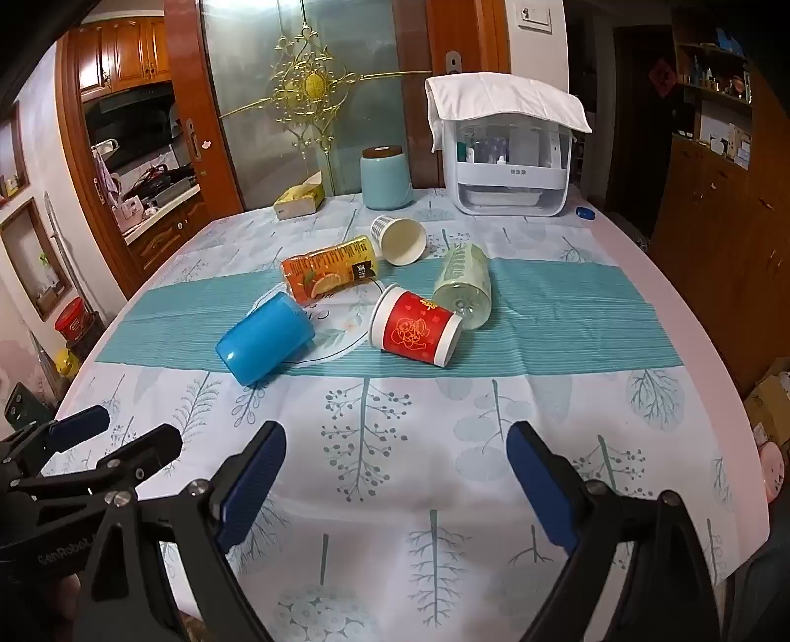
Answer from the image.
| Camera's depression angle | 42° |
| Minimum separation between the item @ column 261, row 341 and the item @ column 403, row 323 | 66mm |
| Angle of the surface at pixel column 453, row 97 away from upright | 37° |
